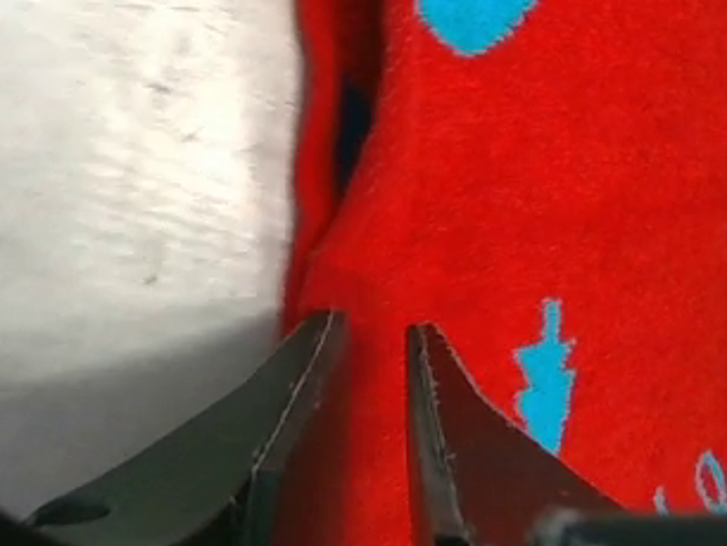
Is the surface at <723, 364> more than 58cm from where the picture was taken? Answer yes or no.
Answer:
no
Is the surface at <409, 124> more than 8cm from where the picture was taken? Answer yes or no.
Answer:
yes
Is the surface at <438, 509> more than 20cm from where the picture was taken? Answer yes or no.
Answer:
no
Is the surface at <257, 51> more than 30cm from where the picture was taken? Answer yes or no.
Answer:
no
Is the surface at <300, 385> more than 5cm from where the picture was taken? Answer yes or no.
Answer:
yes
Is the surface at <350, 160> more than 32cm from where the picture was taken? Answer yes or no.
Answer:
no
